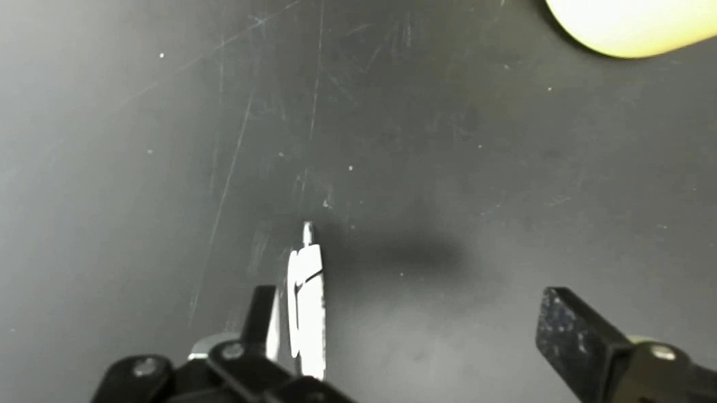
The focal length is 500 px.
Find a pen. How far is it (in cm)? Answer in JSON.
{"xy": [305, 284], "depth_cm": 21.3}
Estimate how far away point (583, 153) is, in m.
0.224
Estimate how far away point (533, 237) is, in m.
0.225
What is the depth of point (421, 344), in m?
0.223
